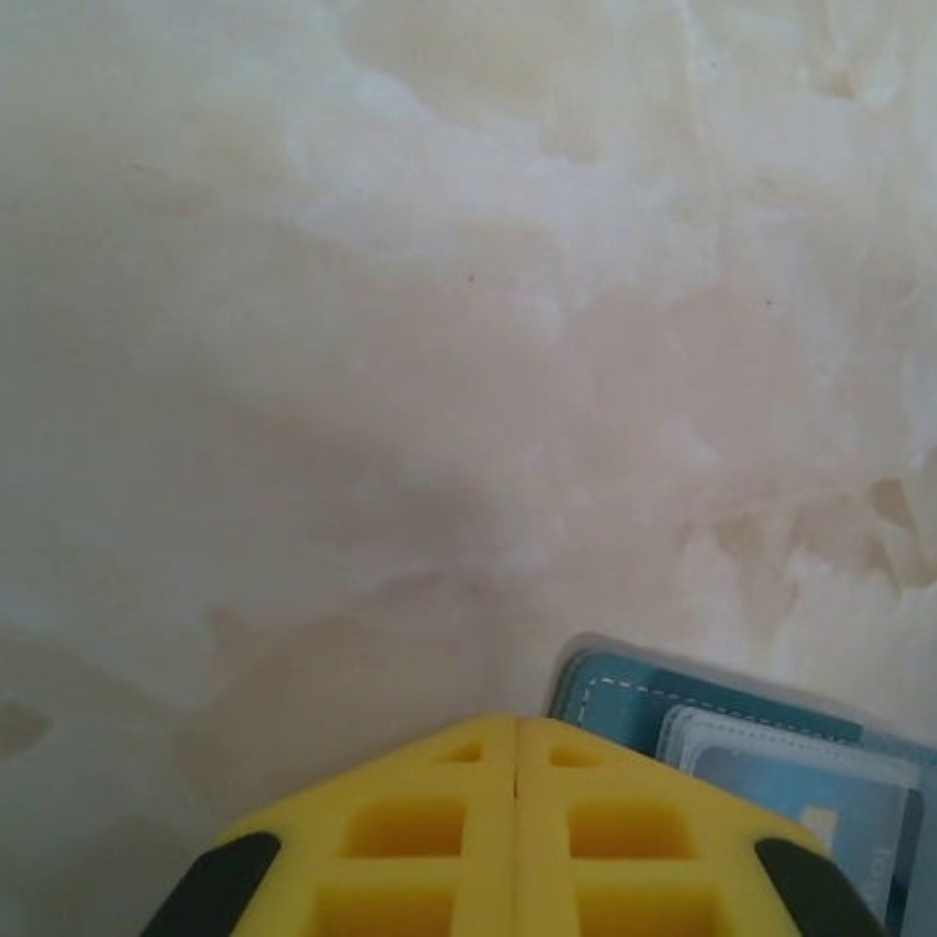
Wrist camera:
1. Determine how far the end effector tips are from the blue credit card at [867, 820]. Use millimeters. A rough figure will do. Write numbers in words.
Sixty-three millimetres.
